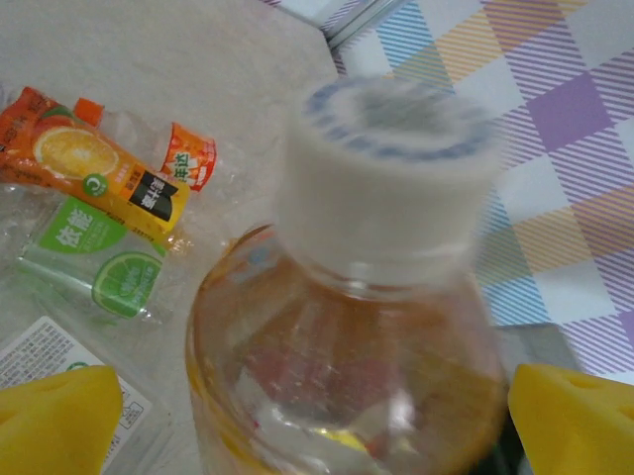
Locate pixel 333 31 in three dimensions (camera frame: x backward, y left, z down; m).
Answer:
(-0.758, -0.043, -0.408)

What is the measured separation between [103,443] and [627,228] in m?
0.689

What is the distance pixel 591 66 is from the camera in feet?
1.827

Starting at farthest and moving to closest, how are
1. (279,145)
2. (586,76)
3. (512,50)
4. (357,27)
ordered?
(357,27)
(512,50)
(586,76)
(279,145)

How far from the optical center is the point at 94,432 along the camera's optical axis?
85 millimetres

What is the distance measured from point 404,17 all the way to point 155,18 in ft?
1.555

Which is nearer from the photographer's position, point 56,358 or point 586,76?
point 56,358

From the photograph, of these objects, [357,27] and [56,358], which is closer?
[56,358]

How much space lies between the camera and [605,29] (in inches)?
21.36

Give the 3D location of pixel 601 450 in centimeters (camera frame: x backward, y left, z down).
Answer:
(-6.4, -4.8, 3.5)

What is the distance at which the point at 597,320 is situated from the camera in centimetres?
58.9

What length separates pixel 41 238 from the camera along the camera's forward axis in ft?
0.736

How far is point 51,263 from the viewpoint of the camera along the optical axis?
0.741ft

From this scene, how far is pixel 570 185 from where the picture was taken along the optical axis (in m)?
0.590

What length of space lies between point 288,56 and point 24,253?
0.512 meters

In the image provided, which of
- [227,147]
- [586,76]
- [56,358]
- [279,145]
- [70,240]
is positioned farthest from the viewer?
[586,76]

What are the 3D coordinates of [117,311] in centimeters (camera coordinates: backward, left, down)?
(-25.1, 12.6, 4.7)

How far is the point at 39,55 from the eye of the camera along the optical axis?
0.317 m

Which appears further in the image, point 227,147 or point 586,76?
point 586,76

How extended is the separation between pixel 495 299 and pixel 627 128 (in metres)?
0.318

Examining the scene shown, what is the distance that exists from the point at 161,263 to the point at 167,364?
9.1cm

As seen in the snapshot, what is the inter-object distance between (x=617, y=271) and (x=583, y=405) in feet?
2.107

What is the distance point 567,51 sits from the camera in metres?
0.572
